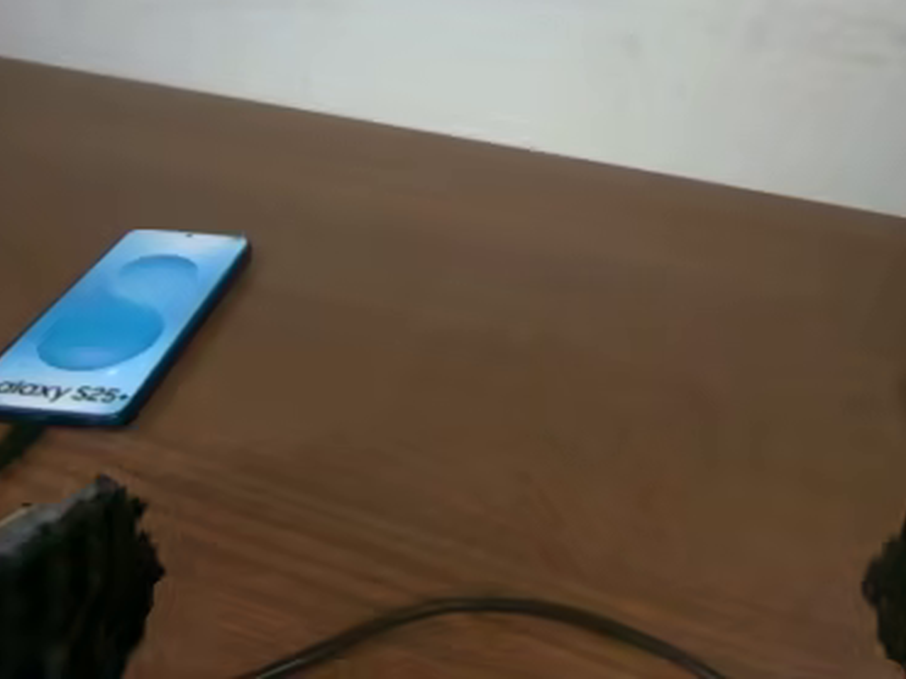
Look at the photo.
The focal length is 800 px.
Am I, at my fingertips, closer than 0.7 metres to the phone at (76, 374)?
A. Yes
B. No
A.
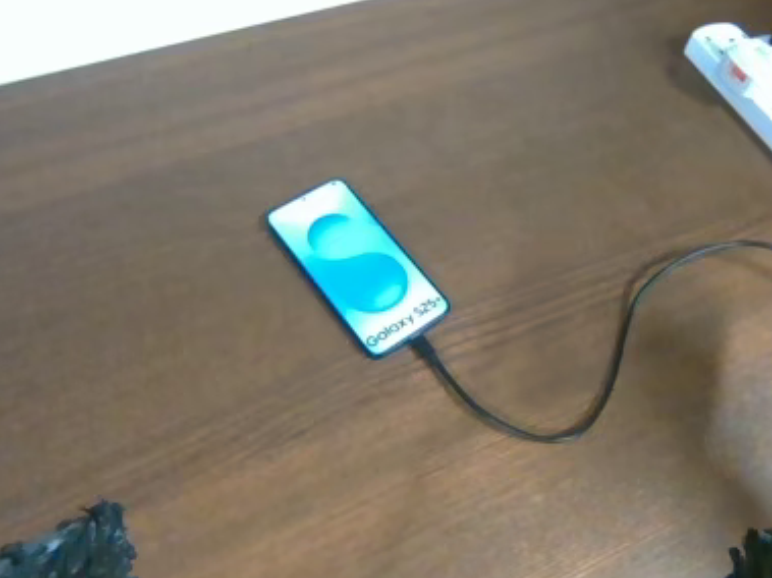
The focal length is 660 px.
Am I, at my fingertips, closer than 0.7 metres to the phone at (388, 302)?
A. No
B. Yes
B.
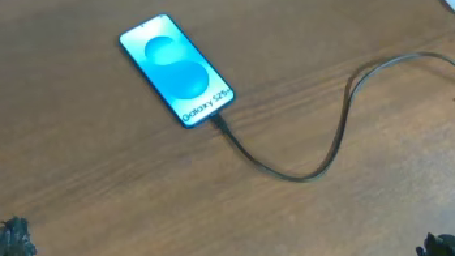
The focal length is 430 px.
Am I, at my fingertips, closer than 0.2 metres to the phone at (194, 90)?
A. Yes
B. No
B.
